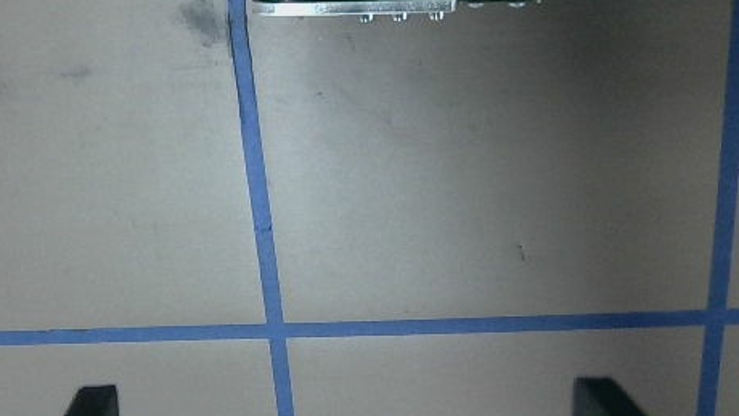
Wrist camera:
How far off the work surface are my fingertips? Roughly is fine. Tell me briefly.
The fingertips are 237 mm off the work surface.
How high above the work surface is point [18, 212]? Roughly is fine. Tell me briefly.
Point [18, 212] is 0 mm above the work surface.
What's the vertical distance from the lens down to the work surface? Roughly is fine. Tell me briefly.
The camera is 372 mm above the work surface.
